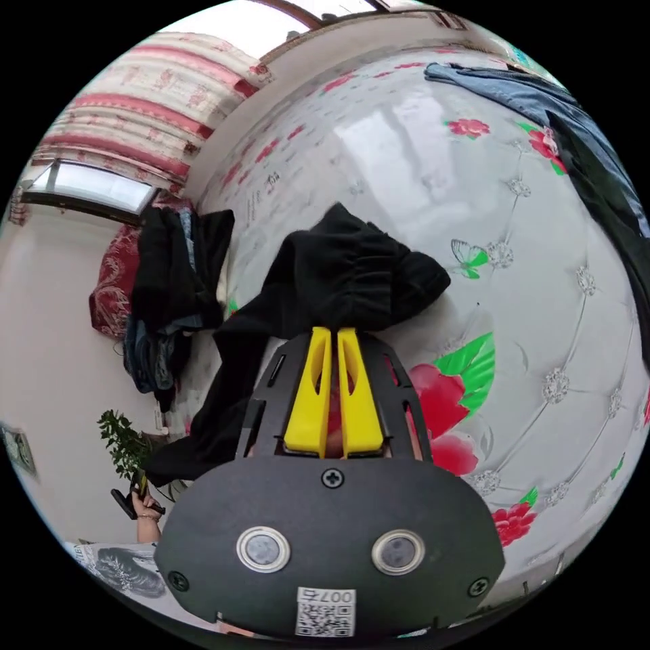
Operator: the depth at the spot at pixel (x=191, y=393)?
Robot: 59.1 cm
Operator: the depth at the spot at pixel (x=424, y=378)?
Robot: 17.6 cm
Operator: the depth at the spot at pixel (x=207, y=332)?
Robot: 53.0 cm
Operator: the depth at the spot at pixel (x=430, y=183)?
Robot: 18.8 cm
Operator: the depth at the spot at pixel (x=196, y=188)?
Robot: 102.1 cm
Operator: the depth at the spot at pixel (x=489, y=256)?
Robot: 14.6 cm
